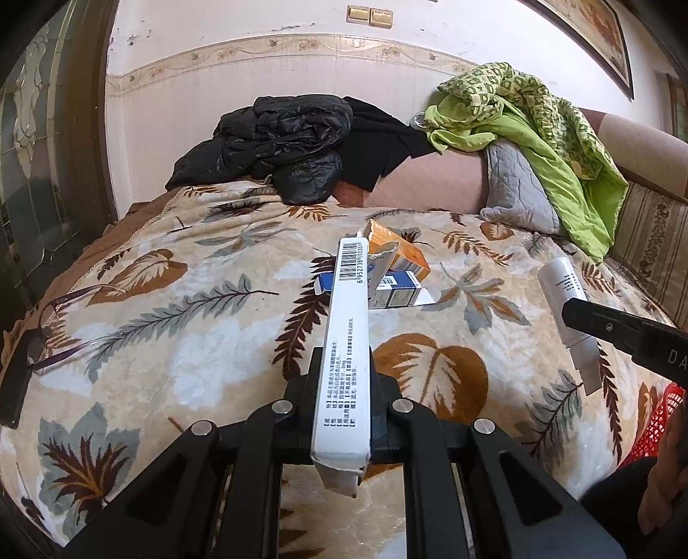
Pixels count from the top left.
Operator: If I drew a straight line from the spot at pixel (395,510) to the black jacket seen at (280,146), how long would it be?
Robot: 27.0 in
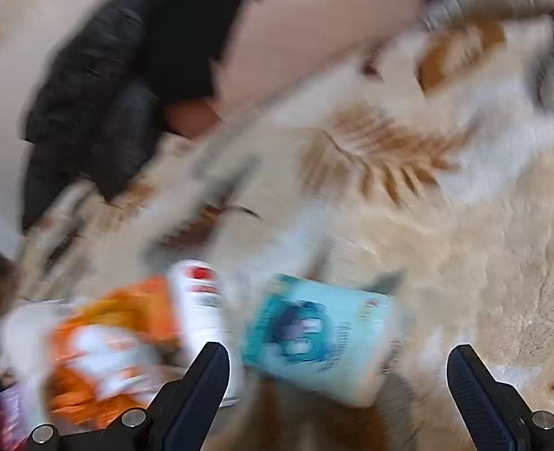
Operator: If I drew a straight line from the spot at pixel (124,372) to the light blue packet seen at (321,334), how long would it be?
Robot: 3.8 in
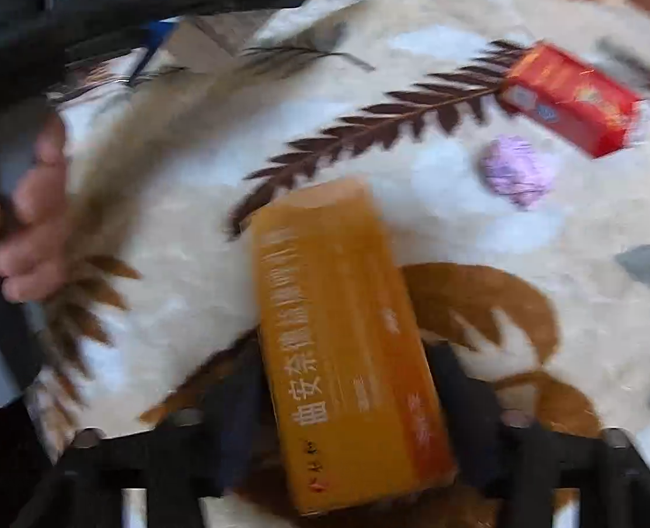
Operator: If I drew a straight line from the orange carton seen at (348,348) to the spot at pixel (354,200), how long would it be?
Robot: 2.0 in
